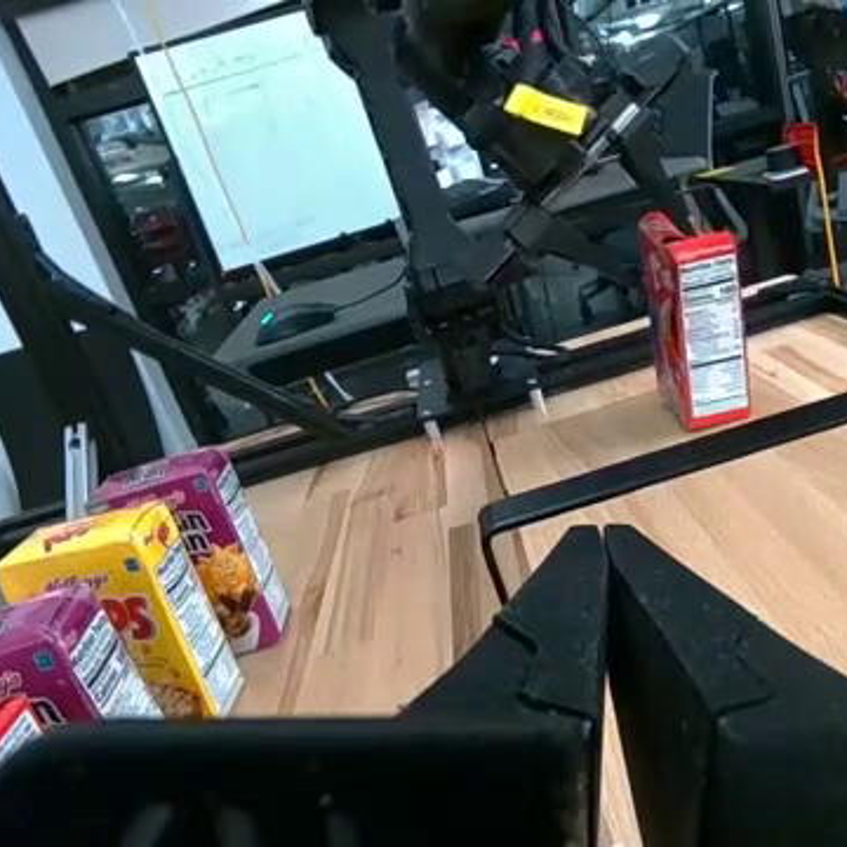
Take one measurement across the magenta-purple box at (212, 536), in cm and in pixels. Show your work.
Actual span ≈ 12.7 cm
Opposite edges: (142, 466), (289, 612)
Span in the image = √((289 − 142)² + (612 − 466)²) = 207 px
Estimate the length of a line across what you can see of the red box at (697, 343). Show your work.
Actual span ≈ 11.9 cm
Opposite edges: (687, 235), (706, 427)
Span in the image = √((706 − 687)² + (427 − 235)²) = 193 px
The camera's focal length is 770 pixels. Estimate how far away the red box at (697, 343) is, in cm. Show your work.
Distance from the camera = focal length × actual span / span in the image = 770 × 11.9 / 193 = 47.5 cm
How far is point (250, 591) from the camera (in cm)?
45.6
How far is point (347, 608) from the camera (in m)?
0.49
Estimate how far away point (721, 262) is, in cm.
45.3
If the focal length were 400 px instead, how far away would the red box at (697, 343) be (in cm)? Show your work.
Distance from the camera = focal length × actual span / span in the image = 400 × 11.9 / 193 = 24.7 cm
